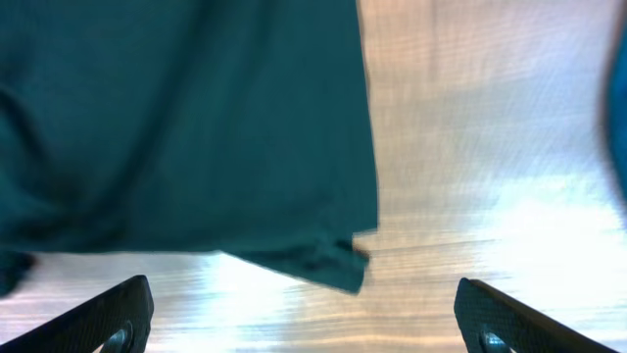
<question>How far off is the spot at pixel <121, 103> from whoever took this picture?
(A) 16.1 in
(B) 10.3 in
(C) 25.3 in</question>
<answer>(B) 10.3 in</answer>
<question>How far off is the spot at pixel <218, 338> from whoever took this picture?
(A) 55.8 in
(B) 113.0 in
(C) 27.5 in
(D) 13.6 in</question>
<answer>(D) 13.6 in</answer>
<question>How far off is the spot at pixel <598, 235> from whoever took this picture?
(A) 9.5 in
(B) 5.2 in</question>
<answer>(A) 9.5 in</answer>
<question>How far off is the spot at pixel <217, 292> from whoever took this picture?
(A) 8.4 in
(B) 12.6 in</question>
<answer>(B) 12.6 in</answer>
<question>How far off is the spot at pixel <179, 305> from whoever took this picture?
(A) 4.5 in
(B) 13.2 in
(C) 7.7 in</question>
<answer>(B) 13.2 in</answer>
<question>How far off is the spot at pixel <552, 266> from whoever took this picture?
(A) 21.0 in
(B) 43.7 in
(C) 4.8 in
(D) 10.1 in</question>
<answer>(D) 10.1 in</answer>
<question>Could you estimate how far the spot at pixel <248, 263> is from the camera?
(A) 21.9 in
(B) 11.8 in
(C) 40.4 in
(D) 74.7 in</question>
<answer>(B) 11.8 in</answer>
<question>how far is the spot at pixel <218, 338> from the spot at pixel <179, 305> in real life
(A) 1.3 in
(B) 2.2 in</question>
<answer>(B) 2.2 in</answer>
